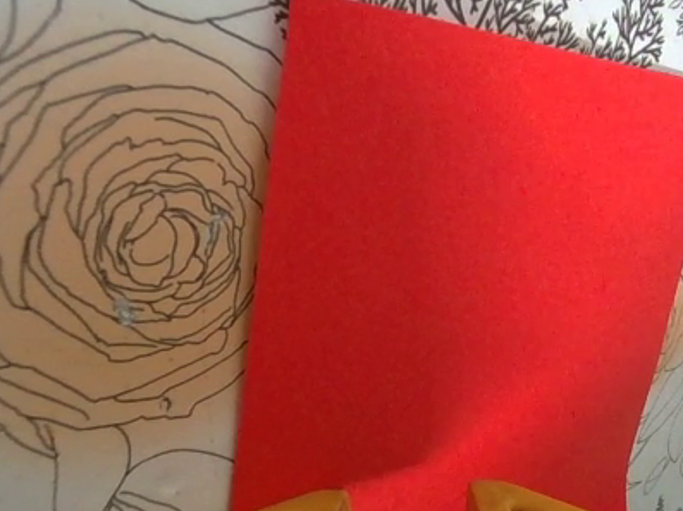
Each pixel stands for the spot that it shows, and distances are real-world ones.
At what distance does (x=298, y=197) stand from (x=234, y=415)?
26mm

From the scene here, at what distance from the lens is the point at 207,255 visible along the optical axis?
7.0 cm

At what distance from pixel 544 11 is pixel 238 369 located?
0.198ft

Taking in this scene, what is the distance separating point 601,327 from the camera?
11.6 cm

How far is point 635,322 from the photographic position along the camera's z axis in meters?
0.12

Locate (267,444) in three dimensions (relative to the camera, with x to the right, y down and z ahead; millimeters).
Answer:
(-9, 23, 82)

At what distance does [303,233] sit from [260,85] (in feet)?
0.06

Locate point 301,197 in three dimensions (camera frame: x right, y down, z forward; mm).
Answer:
(-4, -6, 74)

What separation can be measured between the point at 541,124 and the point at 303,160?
0.04 meters

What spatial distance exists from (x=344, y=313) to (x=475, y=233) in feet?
0.07

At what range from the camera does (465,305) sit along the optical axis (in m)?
0.09

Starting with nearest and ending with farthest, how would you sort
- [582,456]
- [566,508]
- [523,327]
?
1. [566,508]
2. [523,327]
3. [582,456]

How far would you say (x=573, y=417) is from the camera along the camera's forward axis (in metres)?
0.12

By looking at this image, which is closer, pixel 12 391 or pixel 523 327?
pixel 12 391

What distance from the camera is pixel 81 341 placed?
65 mm

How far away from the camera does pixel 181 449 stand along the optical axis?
7.5 cm

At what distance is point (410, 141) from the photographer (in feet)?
0.26

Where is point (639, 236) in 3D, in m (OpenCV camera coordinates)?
(0.052, -0.003, 0.114)

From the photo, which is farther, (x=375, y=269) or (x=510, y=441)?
(x=510, y=441)

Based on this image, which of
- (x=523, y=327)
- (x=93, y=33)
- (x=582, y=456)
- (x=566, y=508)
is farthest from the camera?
(x=582, y=456)

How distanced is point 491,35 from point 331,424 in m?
0.05

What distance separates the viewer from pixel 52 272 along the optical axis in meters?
0.06

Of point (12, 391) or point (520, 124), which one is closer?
point (12, 391)
